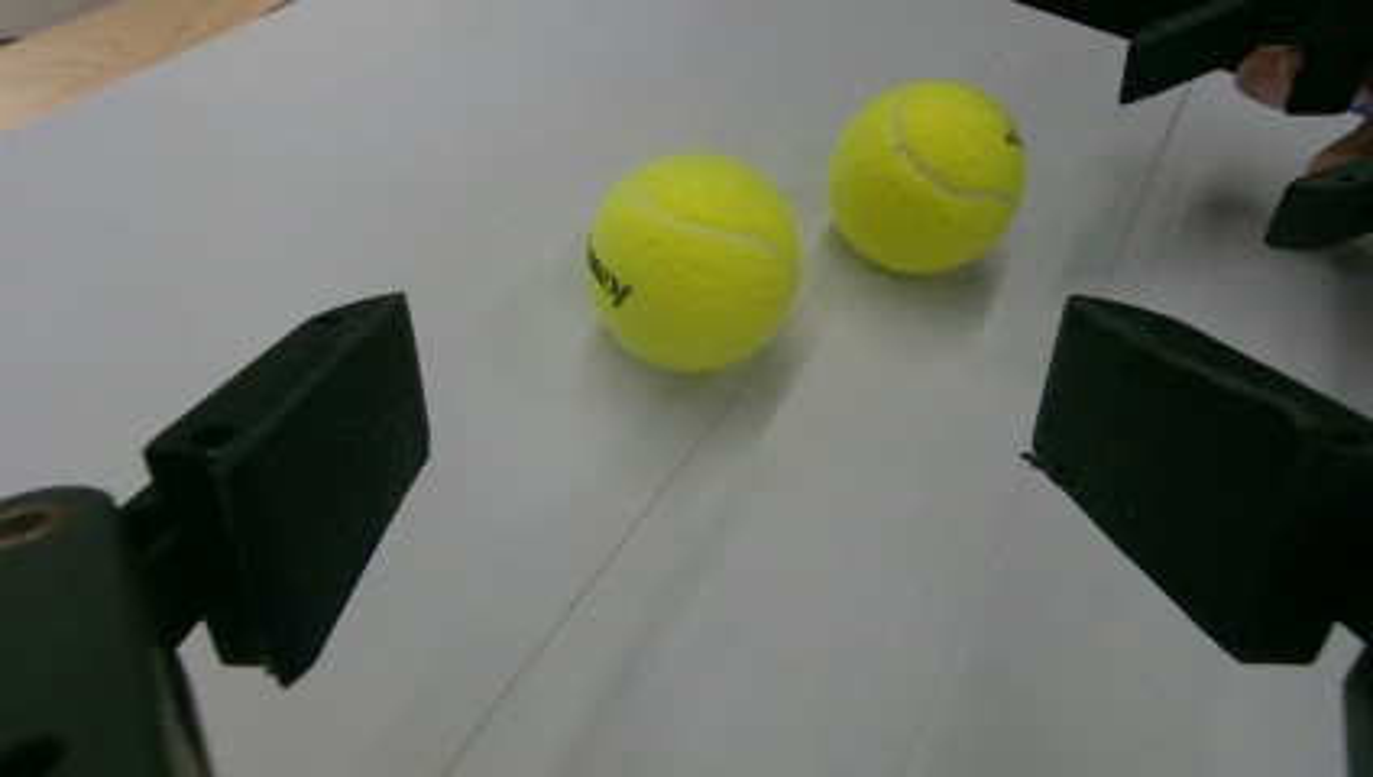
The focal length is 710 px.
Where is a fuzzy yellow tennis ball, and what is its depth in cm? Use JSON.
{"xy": [927, 163], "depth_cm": 22.4}
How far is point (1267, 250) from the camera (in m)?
0.299
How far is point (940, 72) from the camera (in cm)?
36.2
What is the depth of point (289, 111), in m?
0.298
